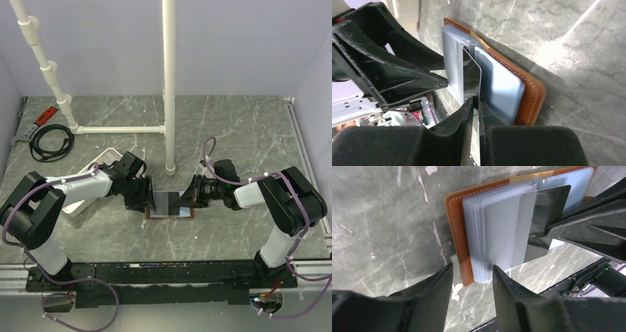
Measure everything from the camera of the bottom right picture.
Relative to my fingertips, how far to the side is the grey credit card seen at 551,211?
Right by 7.7 centimetres.
